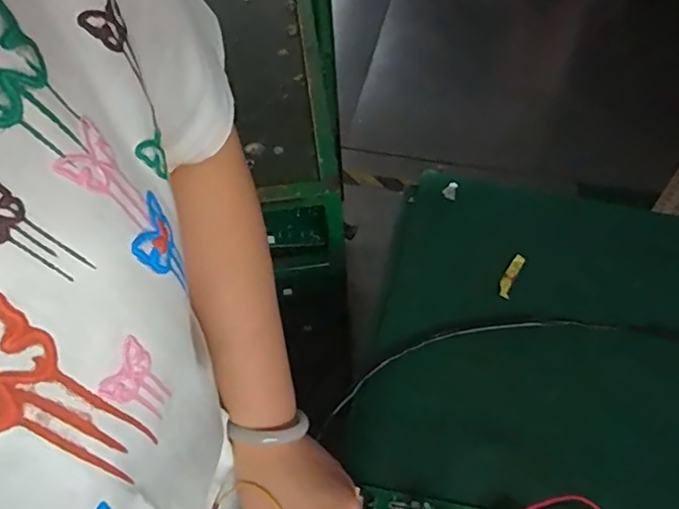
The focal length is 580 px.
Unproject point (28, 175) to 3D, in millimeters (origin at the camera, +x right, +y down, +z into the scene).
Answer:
(-95, -24, 177)

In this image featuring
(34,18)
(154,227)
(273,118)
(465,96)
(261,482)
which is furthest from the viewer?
(465,96)

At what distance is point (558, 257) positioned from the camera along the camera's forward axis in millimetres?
692

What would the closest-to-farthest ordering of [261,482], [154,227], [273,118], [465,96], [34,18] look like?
[34,18] < [154,227] < [261,482] < [273,118] < [465,96]

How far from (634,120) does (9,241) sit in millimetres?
2261

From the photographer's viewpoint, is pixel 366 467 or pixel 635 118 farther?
pixel 635 118

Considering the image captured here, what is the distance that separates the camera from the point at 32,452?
0.592ft

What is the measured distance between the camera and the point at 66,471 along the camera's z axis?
0.187m

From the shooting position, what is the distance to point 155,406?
0.218m

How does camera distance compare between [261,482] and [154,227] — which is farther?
[261,482]

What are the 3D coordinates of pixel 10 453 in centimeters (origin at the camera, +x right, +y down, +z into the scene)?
(-10.1, 6.1, 17.7)

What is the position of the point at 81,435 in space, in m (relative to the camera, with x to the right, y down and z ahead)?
(-0.085, 0.060, 0.190)

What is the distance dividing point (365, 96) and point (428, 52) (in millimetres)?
325

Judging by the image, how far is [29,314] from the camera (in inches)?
7.09

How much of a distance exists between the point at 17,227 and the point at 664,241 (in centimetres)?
63.8

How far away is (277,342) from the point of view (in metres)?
0.412

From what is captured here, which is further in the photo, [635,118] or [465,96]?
[465,96]

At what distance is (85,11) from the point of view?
19.4 cm

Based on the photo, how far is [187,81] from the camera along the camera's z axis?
30.4 centimetres

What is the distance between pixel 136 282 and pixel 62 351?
34mm

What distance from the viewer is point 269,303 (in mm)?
409

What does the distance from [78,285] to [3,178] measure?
4.0cm

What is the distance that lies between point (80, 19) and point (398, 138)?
2063mm
